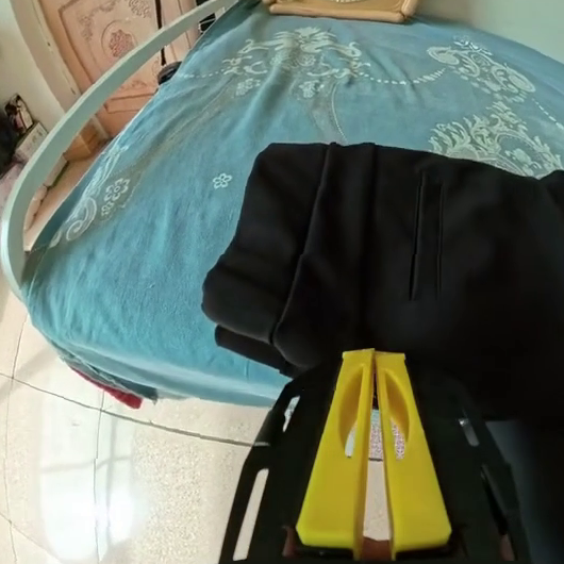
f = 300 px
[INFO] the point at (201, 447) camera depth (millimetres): 1094
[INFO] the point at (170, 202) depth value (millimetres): 508
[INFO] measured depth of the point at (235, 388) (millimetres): 433
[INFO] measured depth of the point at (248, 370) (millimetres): 382
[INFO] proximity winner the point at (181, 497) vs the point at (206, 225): point at (206, 225)
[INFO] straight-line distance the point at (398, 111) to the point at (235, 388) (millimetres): 613
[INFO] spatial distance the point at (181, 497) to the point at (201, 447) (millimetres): 239
